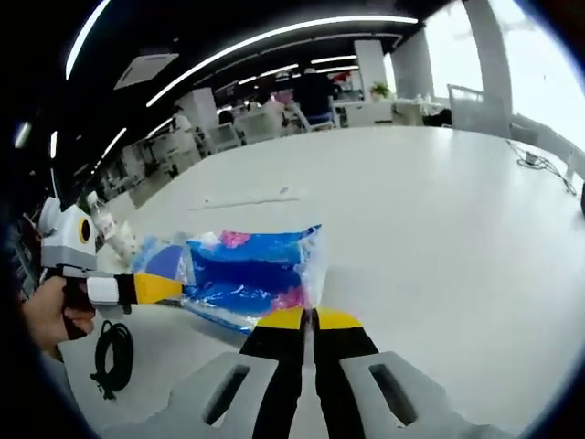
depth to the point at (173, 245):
11 inches
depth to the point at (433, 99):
106 inches
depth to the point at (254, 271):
6 inches
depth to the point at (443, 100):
92 inches
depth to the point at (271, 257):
6 inches
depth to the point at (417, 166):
14 inches
